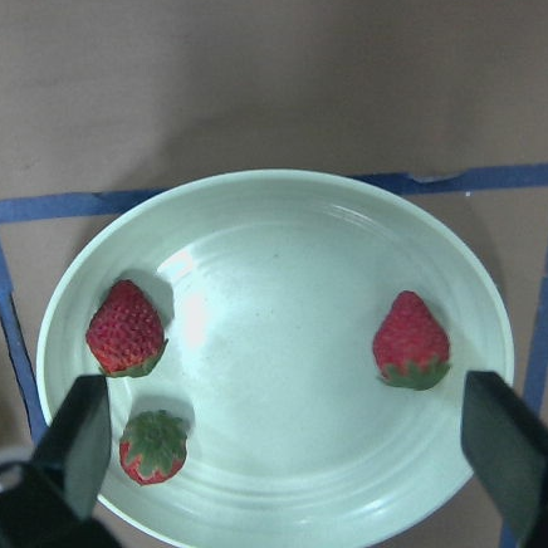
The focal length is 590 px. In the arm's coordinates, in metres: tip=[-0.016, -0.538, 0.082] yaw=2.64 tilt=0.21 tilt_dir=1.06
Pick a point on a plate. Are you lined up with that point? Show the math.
Plate: at (273, 272)
Where the gripper would land: (275, 256)
Offset right in the image ≈ -0.001 m
Offset up in the image ≈ -0.008 m
Image right, in the arm's axes = (cos(yaw), sin(yaw)) = (cos(2.64), sin(2.64)) = (-0.877, 0.481)
Image up, in the arm's axes = (-sin(yaw), cos(yaw)) = (-0.481, -0.877)
Move = offset right × image right + offset up × image up = -0.001 × (-0.877, 0.481) + (-0.008) × (-0.481, -0.877) = (0.005, 0.007) m
Target = tip + move = (-0.016, -0.538) + (0.005, 0.007) = (-0.011, -0.531) m
Distance to move = √(0.005² + 0.007²) = 0.009 m
Lined up (within 0.02 m)? 0.009 < 0.02, so yes
